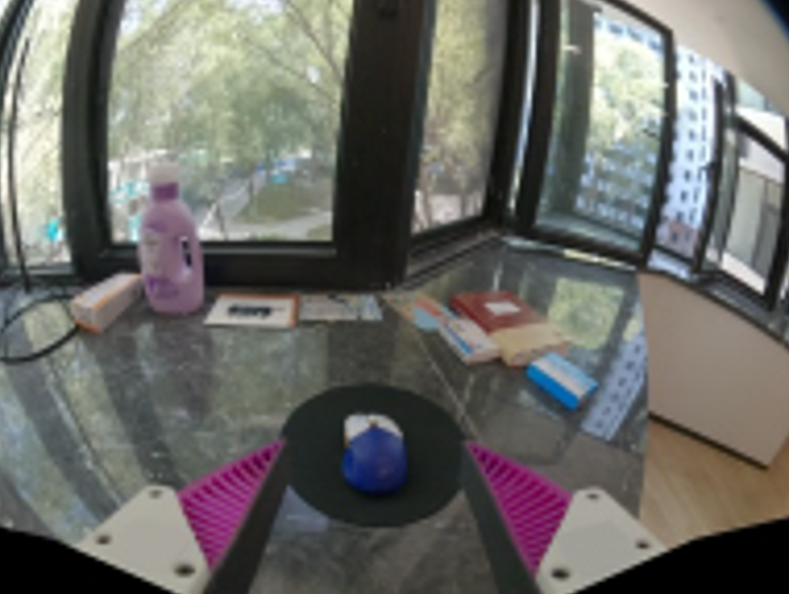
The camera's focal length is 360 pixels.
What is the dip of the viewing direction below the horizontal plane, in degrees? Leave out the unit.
25

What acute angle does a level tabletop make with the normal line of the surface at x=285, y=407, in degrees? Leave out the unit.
90

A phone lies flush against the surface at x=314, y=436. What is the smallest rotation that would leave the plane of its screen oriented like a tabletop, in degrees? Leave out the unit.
0

